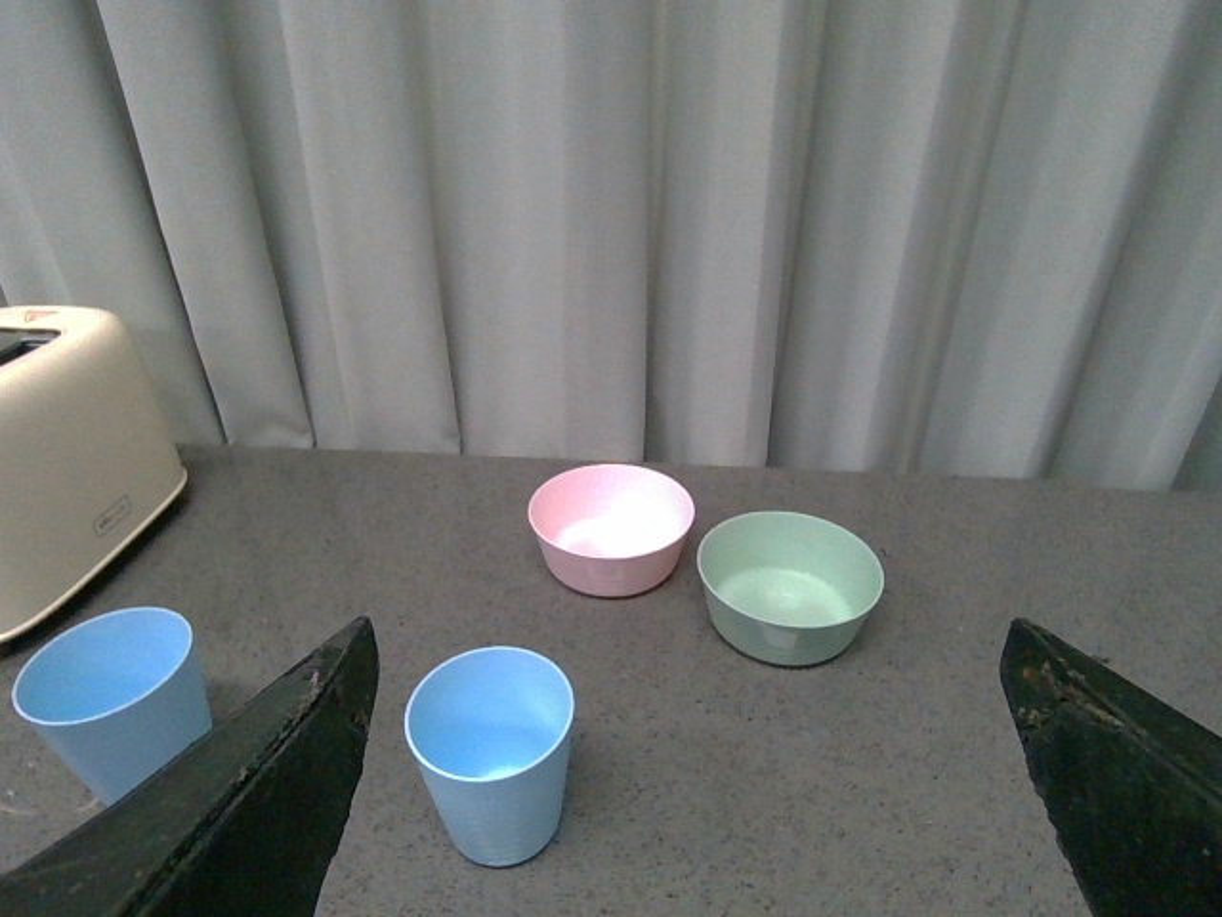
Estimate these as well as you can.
Prompt: Quick one: is the cup at (489, 715) under 0.096 metres wide? Answer yes or no.
Response: yes

Prompt: Need depth of the cup at (489, 715) from the camera.
Response: 0.391 metres

Prompt: How long is the cup at (489, 715) physically?
Response: 0.099 metres

